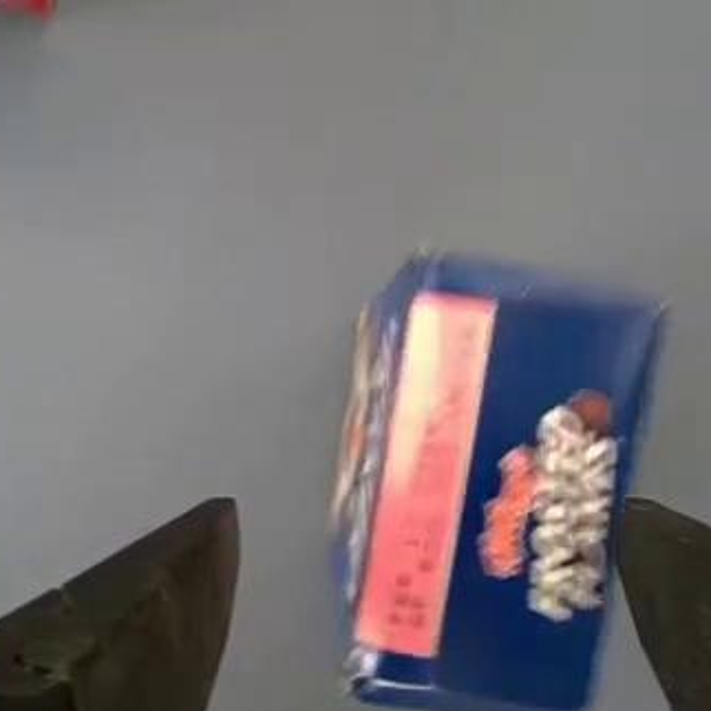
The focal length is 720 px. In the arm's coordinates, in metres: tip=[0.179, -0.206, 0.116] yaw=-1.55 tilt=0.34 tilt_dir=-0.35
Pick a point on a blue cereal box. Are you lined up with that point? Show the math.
Blue cereal box: at (504, 486)
Spot straight below the gripper: (431, 527)
Offset right in the image ≈ 0.011 m
Offset up in the image ≈ 0.007 m
Image right, in the arm's axes = (cos(yaw), sin(yaw)) = (cos(-1.55), sin(-1.55)) = (0.021, -1.000)
Image up, in the arm's axes = (-sin(yaw), cos(yaw)) = (1.000, 0.021)
Move = offset right × image right + offset up × image up = 0.011 × (0.021, -1.000) + 0.007 × (1.000, 0.021) = (0.007, -0.011) m
Target = tip + move = (0.179, -0.206) + (0.007, -0.011) = (0.186, -0.217) m
Length of the move = √(0.007² + (-0.011)²) = 0.013 m
Lined up (within 0.02 m)? 0.013 < 0.02, so yes
